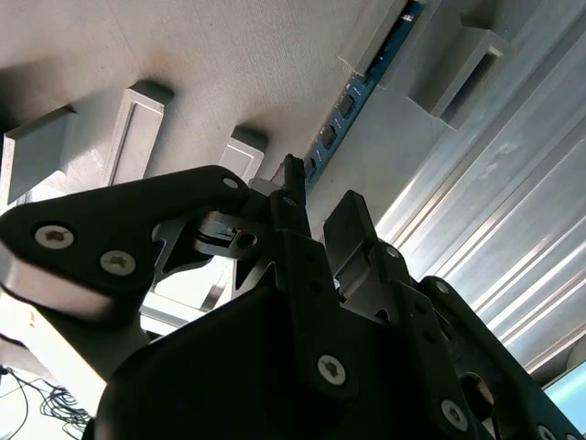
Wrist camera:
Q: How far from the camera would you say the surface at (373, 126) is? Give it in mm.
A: 171 mm
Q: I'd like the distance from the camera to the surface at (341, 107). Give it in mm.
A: 152 mm
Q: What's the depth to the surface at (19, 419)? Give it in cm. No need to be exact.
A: 151 cm
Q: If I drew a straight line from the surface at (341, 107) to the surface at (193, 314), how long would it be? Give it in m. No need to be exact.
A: 0.17 m
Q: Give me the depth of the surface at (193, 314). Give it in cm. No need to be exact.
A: 24 cm
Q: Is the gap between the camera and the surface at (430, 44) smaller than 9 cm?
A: no
